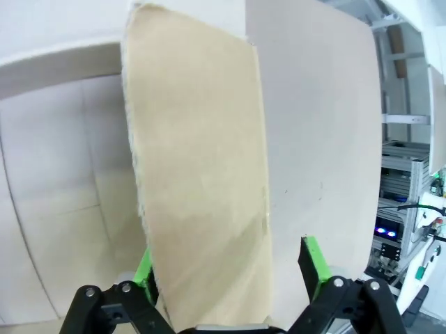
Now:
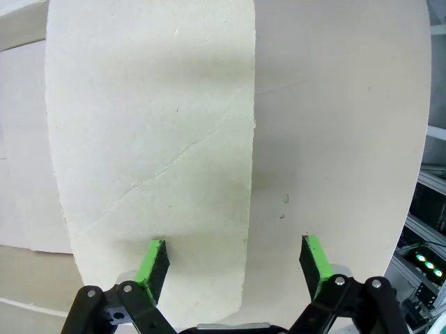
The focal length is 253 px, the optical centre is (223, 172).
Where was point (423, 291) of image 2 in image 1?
[386, 249]
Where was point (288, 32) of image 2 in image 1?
[310, 70]
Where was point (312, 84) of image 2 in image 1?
[325, 104]
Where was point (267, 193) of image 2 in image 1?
[312, 182]
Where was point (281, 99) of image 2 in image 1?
[312, 116]
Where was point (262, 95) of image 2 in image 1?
[303, 116]
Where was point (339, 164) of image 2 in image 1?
[343, 153]
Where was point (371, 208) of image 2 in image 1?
[362, 178]
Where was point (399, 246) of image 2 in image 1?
hidden
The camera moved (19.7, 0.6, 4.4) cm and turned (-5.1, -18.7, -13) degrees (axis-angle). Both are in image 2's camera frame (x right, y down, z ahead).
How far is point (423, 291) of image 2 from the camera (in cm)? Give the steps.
In image 1: (386, 249)
Lens distortion: too large to triangulate
Estimated depth ≈ 91.2 cm
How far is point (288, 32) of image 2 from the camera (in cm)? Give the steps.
In image 1: (310, 70)
Lens distortion: too large to triangulate
Estimated depth ≈ 21.7 cm
